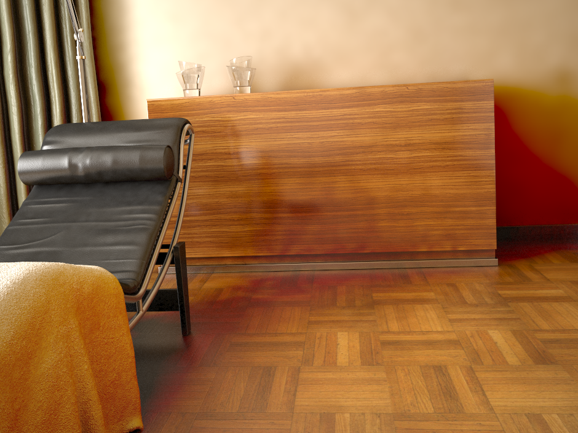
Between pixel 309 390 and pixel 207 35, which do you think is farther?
pixel 207 35

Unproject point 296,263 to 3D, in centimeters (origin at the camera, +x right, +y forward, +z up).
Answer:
(4, 276, -24)

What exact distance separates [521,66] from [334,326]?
1823 millimetres

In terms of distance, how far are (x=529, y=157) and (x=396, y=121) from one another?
2.97 ft

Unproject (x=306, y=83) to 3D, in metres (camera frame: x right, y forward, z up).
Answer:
(0.10, 3.00, 0.74)

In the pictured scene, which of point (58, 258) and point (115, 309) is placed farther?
point (58, 258)

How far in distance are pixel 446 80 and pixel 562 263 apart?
1.10 metres

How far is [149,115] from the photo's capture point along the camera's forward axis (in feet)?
8.76

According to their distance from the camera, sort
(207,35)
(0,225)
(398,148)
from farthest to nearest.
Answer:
(207,35) > (0,225) > (398,148)

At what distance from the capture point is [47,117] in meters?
2.82

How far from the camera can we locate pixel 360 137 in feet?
8.51

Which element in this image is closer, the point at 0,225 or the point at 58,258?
the point at 58,258

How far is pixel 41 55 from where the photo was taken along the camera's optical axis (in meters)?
2.77

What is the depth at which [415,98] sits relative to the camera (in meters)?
2.53

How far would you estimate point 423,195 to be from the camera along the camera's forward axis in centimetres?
262

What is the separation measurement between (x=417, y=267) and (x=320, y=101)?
3.10 ft

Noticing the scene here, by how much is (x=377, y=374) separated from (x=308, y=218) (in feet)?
3.69

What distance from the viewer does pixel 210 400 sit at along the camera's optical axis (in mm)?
1587

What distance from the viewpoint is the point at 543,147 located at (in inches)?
116

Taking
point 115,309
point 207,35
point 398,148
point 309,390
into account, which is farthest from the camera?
point 207,35

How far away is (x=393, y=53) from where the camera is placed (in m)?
2.92

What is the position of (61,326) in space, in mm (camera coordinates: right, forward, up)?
(-463, 1131, -223)

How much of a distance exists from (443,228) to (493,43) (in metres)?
1.07
